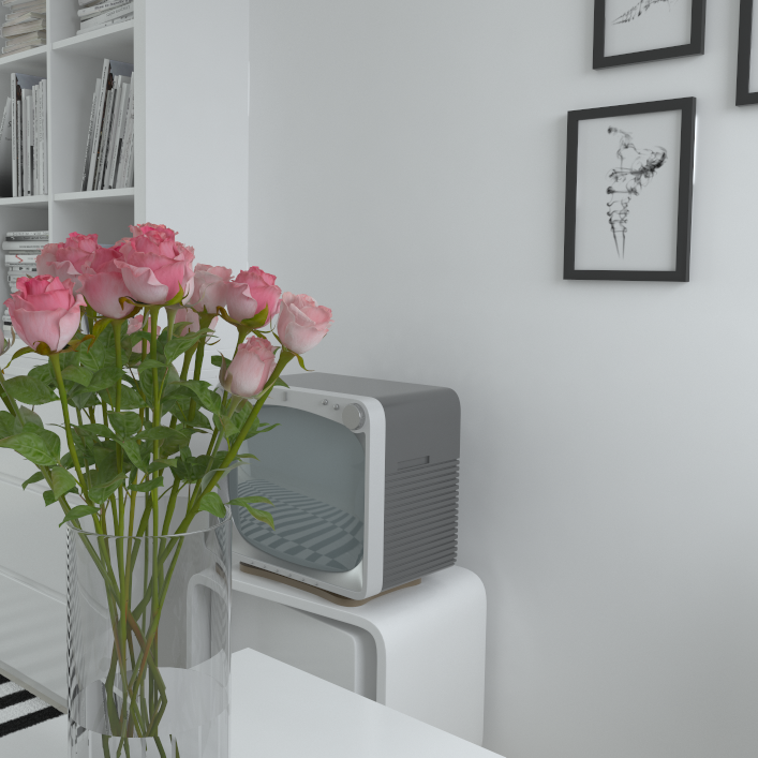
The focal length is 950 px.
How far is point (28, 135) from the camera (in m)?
2.618
